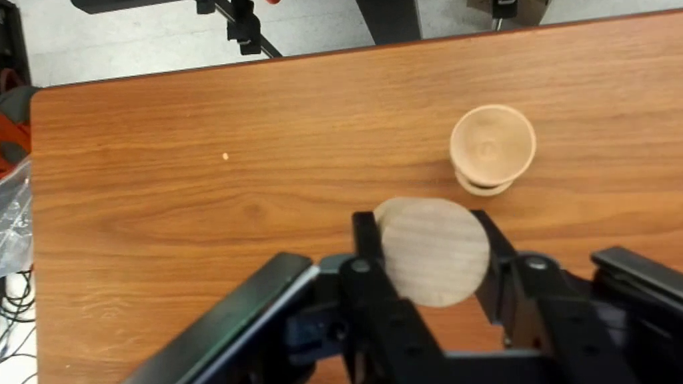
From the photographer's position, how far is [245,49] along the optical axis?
1.734 ft

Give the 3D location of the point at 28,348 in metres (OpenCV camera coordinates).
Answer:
(-0.807, 0.404, 1.266)

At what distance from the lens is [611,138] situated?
32.7 centimetres

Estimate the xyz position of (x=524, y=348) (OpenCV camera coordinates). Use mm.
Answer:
(41, 35, 109)

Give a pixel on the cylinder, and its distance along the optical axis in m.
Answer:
(436, 255), 0.136 m

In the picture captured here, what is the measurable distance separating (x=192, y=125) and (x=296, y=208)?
111 millimetres

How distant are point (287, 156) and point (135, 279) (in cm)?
16.3

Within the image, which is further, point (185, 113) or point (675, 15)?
point (185, 113)

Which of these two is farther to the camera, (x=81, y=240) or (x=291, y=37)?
(x=291, y=37)

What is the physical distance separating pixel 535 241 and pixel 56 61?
1.381 meters

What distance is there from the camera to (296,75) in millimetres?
379

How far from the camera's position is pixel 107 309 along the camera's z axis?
1.334 feet

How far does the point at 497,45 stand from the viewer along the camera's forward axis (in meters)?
0.347

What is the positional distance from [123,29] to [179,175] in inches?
41.67

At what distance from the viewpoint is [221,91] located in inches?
15.43

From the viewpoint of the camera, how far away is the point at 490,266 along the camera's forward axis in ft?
0.461

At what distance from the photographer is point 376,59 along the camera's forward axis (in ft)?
1.199
